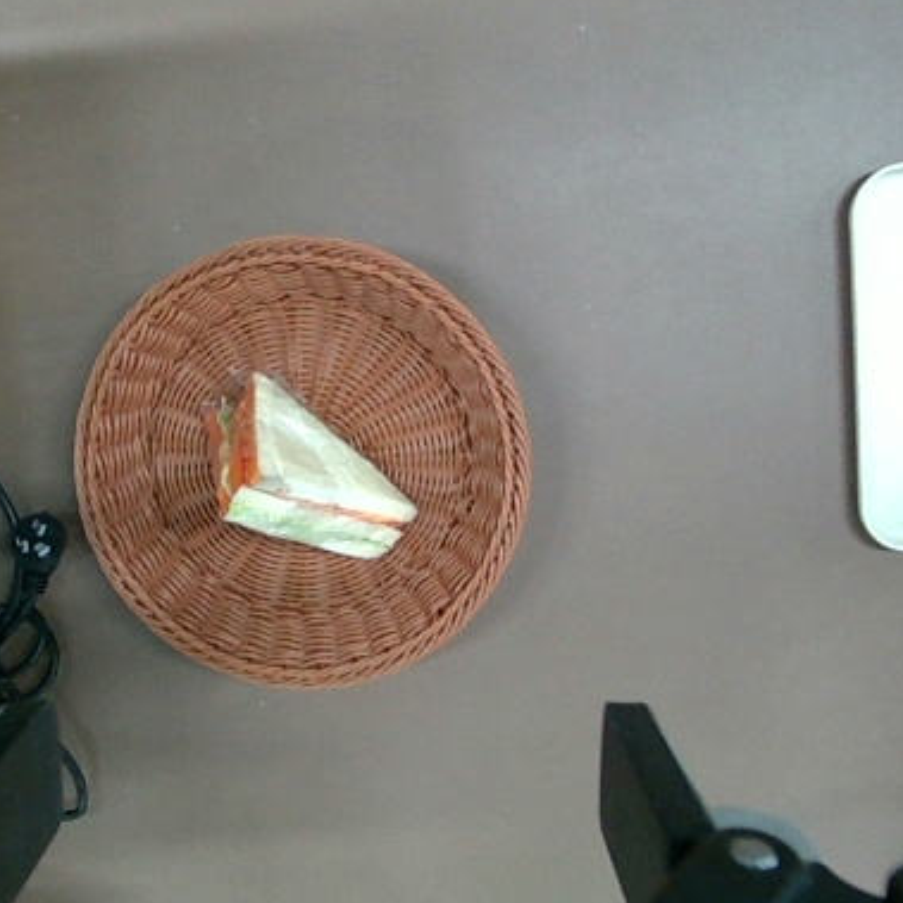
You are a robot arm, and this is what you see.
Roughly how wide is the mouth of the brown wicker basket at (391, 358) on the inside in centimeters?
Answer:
27.4 cm
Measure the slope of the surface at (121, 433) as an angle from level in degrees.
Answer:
59°
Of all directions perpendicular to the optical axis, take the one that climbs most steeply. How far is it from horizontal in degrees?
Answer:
10°
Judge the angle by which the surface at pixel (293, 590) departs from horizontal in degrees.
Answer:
4°
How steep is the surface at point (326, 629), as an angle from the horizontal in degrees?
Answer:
45°
